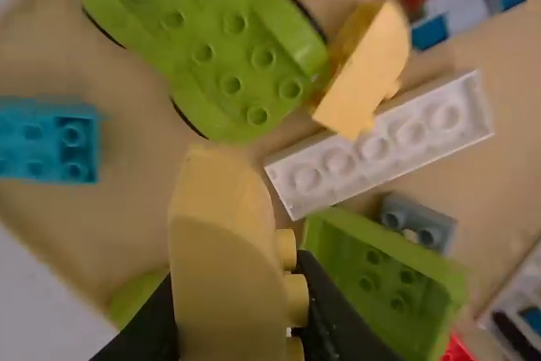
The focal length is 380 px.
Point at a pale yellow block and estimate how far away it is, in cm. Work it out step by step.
Position in the image: (371, 44)
Endpoints: (342, 134), (388, 0)
Apparent span = sqrt((388 - 342)**2 + (134 - 0)**2) = 142 px
True span ~ 5.0 cm
Distance = focal length * true span / apparent span = 380 * 5.0 / 142 = 13.4 cm
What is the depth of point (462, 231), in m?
0.196
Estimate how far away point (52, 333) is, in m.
0.228
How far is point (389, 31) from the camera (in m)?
0.130
